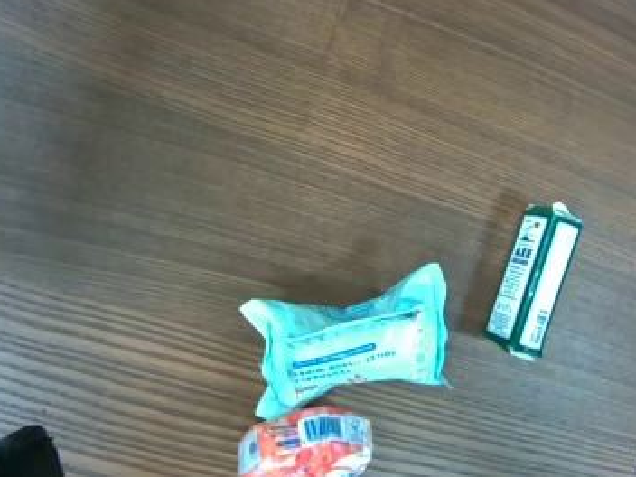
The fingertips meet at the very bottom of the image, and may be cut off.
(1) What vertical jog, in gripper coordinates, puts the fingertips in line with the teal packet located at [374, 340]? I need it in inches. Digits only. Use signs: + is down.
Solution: 4.8
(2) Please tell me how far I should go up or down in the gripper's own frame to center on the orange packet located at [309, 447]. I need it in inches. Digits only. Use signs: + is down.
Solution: 6.8
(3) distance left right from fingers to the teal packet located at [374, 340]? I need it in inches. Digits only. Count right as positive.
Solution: 0.5
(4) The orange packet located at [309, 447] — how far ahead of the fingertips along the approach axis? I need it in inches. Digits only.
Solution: 7.0
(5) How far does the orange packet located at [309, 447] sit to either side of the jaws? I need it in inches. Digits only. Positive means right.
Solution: -1.0
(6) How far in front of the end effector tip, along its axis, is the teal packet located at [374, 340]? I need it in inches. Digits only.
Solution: 8.2
